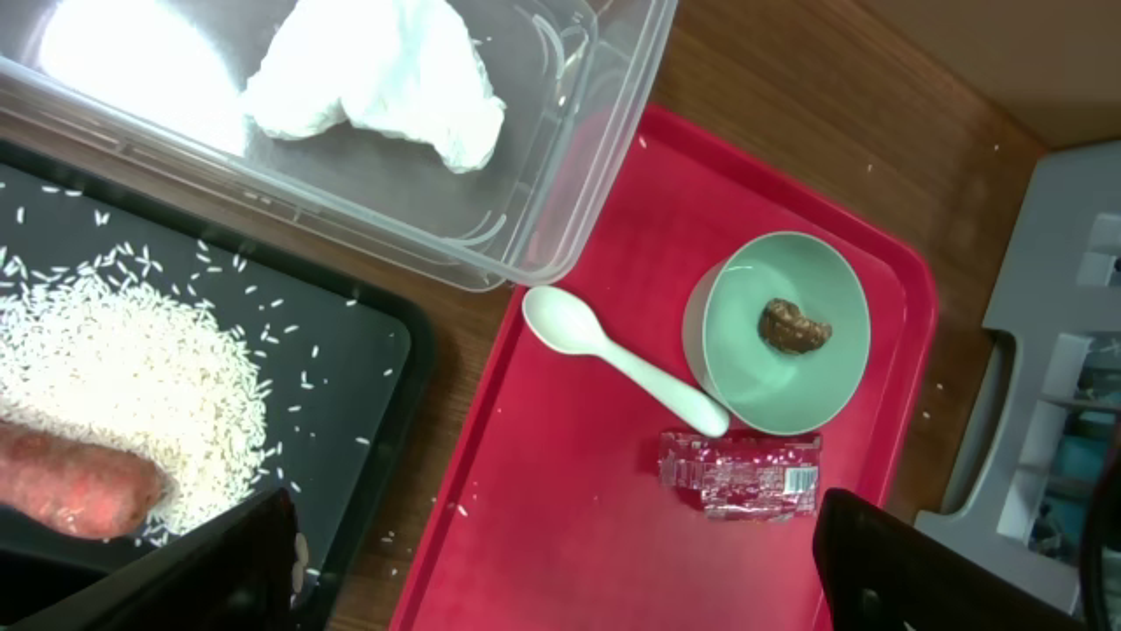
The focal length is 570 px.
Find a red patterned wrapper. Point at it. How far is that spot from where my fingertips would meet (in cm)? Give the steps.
Where the fingertips would meet: pixel (556, 519), depth ≈ 9.5 cm
Red patterned wrapper: pixel (748, 472), depth ≈ 36.0 cm
Ahead = object depth − fingertip depth = 36.0 − 9.5 = 26.5 cm
Right of the fingertips ≈ 11.9 cm
Down from the fingertips ≈ 6.4 cm
Distance = √(ahead² + right² + down²) = √(26.5² + 11.9² + 6.4²) = 29.7 cm
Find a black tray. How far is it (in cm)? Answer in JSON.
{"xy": [372, 335], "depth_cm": 30.8}
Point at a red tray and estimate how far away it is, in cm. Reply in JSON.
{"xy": [578, 551], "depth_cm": 34.3}
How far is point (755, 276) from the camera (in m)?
0.371
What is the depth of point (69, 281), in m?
0.266
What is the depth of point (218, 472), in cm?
28.3
